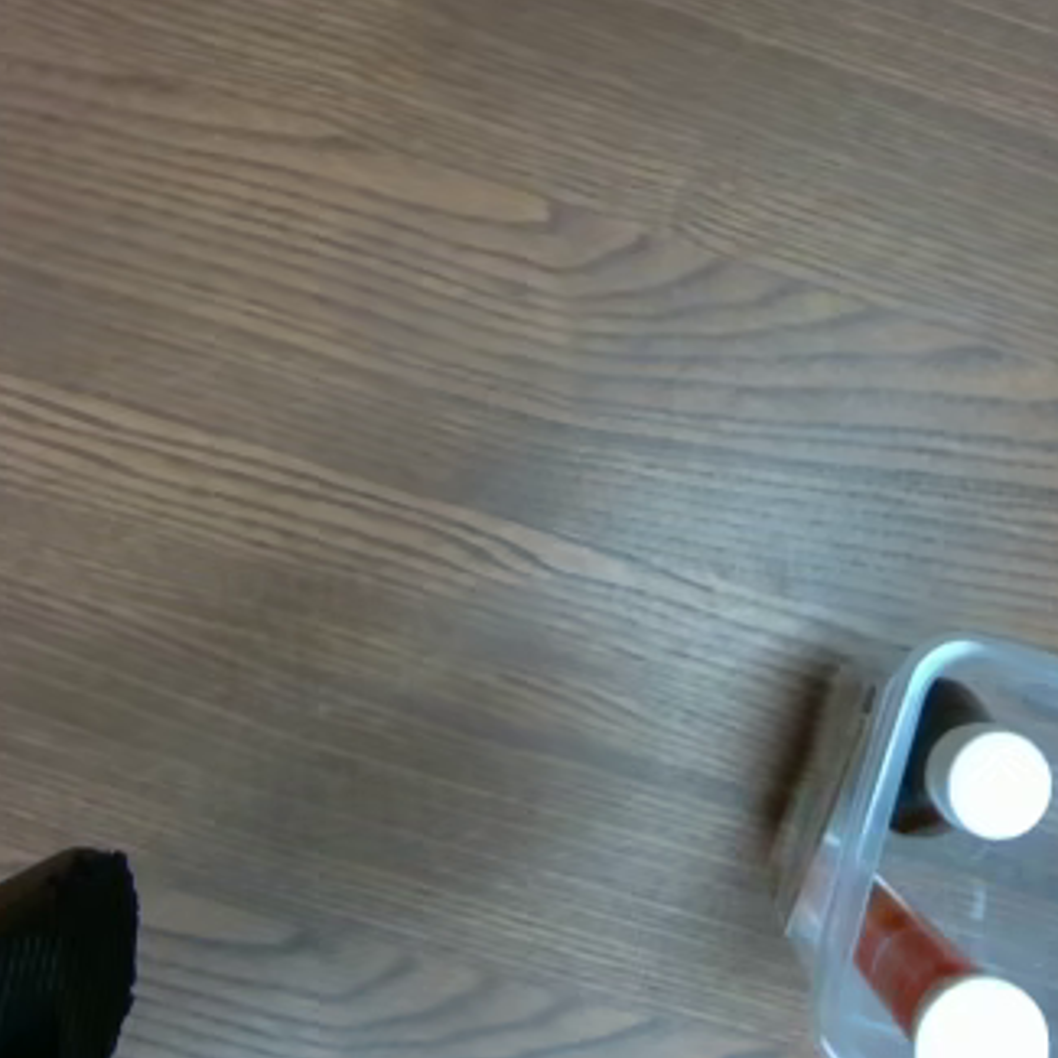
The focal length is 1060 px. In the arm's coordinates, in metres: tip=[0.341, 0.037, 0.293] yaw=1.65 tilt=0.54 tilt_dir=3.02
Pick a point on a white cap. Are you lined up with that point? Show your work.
White cap: at (981, 1036)
Where the gripper would land: (534, 688)
Offset right in the picture: about 0.109 m
Offset up in the picture: about -0.077 m
Picture right, in the arm's axes = (cos(yaw), sin(yaw)) = (cos(1.65), sin(1.65)) = (-0.079, 0.997)
Picture up, in the arm's axes = (-sin(yaw), cos(yaw)) = (-0.997, -0.079)
Move = offset right * picture right + offset up * picture up = 0.109 * (-0.079, 0.997) + (-0.077) * (-0.997, -0.079) = (0.068, 0.115) m
New position = tip + move = (0.341, 0.037) + (0.068, 0.115) = (0.409, 0.152) m
Length of the move = sqrt(0.068^2 + 0.115^2) = 0.134 m
Lined up (within 0.02 m)? 0.134 >= 0.02, so no
